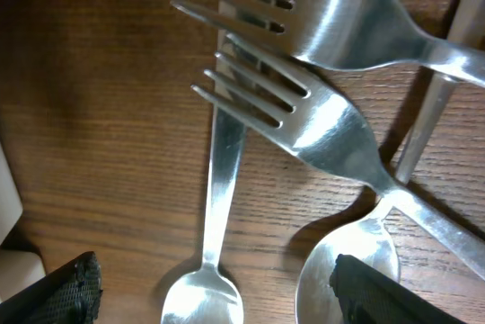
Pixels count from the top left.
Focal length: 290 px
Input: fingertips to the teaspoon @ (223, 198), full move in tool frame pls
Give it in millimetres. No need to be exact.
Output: Right: 3 mm, up: 7 mm, forward: 32 mm.
